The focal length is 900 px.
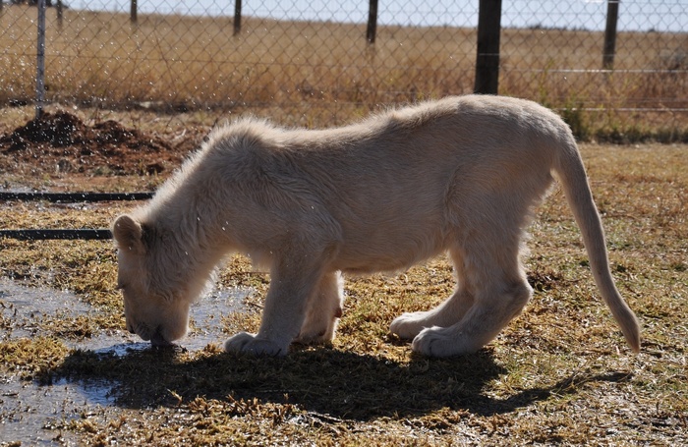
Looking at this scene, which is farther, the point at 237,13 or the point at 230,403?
the point at 237,13

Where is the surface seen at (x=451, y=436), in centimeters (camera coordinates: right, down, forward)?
(39, 78, 327)

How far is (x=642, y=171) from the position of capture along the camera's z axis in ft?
29.0

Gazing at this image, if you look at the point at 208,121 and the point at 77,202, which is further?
the point at 208,121

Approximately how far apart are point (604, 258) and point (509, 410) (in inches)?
40.4

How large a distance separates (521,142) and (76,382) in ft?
7.40

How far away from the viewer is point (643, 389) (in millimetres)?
3797

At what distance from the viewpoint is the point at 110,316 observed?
4.56 m

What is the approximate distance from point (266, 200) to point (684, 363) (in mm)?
2057

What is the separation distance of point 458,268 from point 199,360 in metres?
1.39

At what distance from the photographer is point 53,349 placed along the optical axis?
3988 mm

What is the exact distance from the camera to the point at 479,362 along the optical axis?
4.12 metres

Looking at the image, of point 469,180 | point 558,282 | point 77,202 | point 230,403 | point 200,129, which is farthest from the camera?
point 200,129

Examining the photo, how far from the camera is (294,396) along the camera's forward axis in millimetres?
3564

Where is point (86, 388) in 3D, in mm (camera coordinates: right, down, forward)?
(-1034, 664, 3617)

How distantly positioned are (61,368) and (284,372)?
94cm

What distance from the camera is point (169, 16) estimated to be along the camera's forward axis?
37.2ft

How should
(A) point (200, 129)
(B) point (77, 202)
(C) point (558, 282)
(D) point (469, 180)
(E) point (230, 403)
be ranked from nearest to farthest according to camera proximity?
(E) point (230, 403) < (D) point (469, 180) < (C) point (558, 282) < (B) point (77, 202) < (A) point (200, 129)

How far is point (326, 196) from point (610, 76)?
9261 mm

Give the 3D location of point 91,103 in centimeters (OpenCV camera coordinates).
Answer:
(-293, -140, 1046)

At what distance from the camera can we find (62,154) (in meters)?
8.38

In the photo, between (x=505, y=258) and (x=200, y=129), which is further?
(x=200, y=129)

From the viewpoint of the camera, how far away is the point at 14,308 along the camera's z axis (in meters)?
4.57
